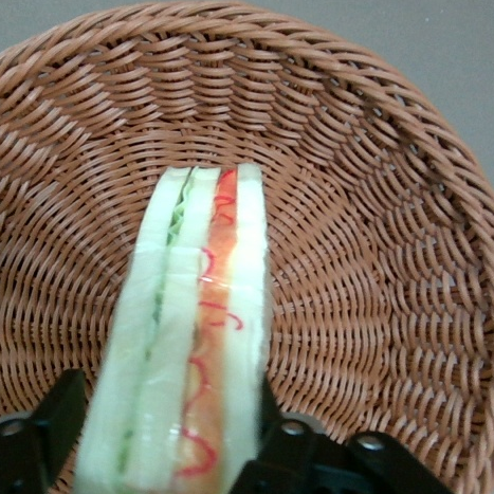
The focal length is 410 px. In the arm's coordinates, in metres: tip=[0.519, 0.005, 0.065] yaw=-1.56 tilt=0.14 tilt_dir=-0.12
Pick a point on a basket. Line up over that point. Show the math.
Basket: at (0, 227)
Spot straight below the gripper: (167, 386)
Gap right in the picture ~ -0.087 m
Gap up in the picture ~ 0.066 m
Picture right, in the arm's axes = (cos(yaw), sin(yaw)) = (cos(-1.56), sin(-1.56)) = (0.011, -1.000)
Picture up, in the arm's axes = (-sin(yaw), cos(yaw)) = (1.000, 0.011)
Move = gap right * picture right + gap up * picture up = -0.087 * (0.011, -1.000) + 0.066 * (1.000, 0.011) = (0.065, 0.088) m
Target = tip + move = (0.519, 0.005) + (0.065, 0.088) = (0.584, 0.093) m
Distance to move = sqrt(0.065**2 + 0.088**2) = 0.109 m
Lined up before moving (within 0.02 m)? 0.109 >= 0.02, so no
